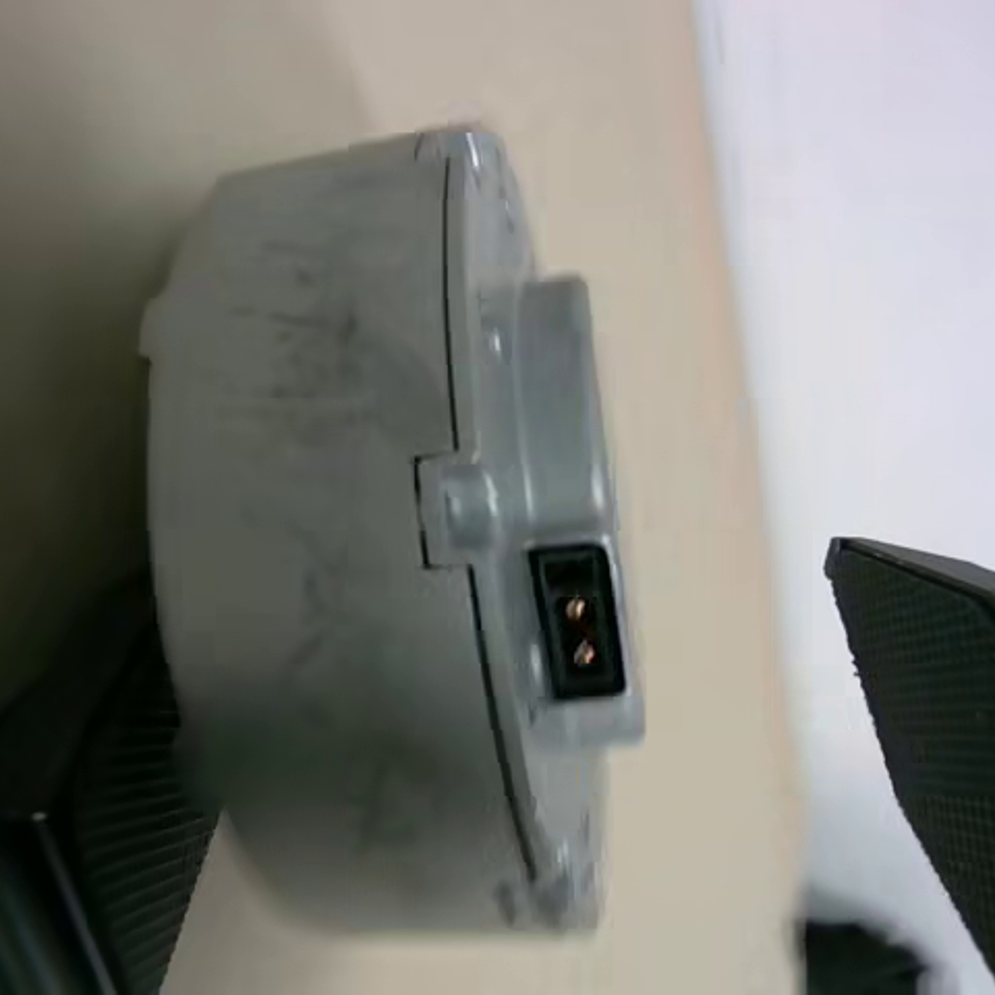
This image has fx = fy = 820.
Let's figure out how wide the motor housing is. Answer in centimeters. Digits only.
3.9
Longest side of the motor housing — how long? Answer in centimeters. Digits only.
7.4
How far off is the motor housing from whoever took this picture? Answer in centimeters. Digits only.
6.3
